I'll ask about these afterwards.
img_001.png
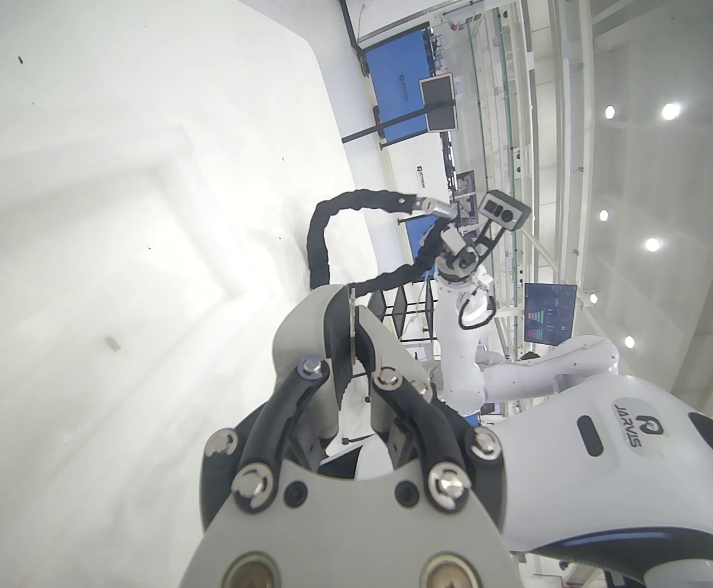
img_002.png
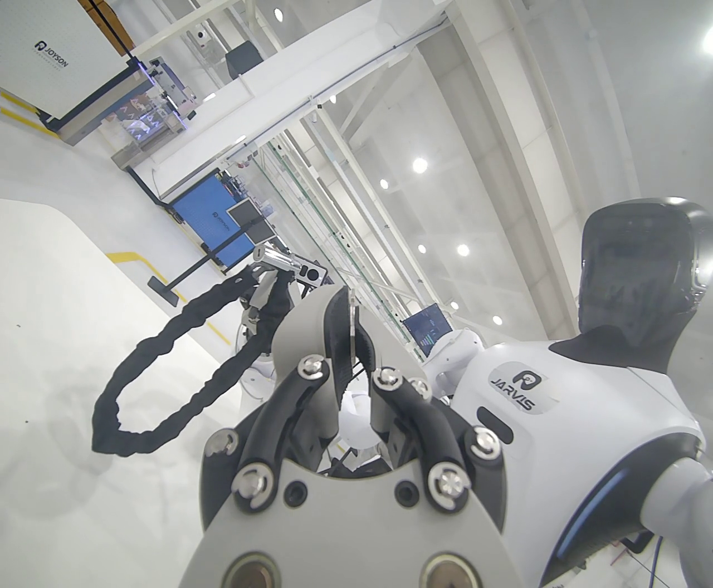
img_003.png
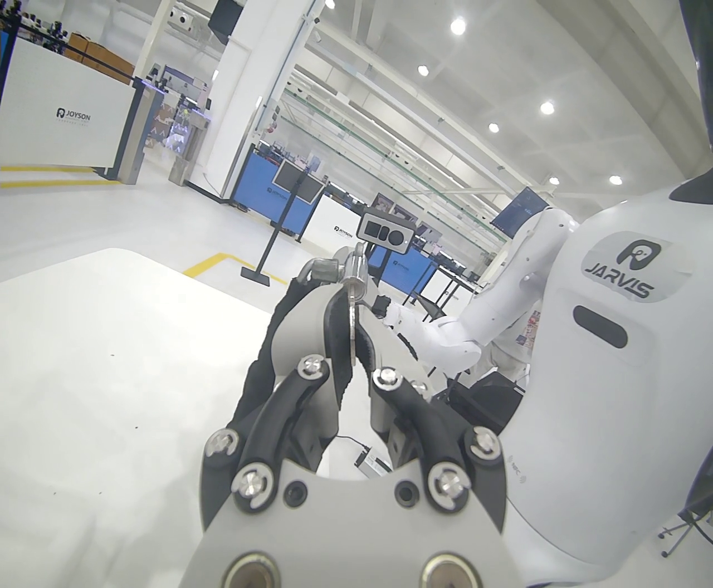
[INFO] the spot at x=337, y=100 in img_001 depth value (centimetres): 274
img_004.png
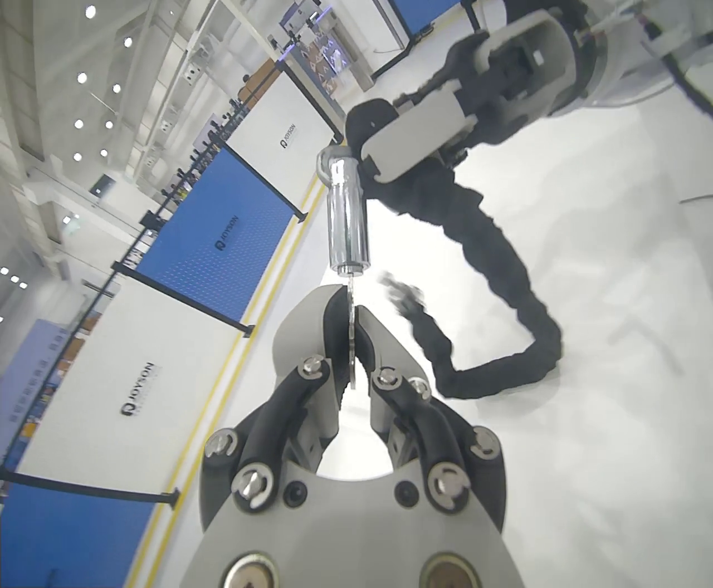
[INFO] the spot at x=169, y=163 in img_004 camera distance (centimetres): 538
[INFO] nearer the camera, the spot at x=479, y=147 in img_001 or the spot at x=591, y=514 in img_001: spot at x=591, y=514 in img_001
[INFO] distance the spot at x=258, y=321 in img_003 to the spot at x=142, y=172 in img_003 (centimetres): 429
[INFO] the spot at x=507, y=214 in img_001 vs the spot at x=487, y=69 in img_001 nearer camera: spot at x=507, y=214 in img_001
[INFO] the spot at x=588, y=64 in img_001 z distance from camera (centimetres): 365
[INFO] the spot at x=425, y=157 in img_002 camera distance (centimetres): 465
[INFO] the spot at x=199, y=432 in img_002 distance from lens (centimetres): 47
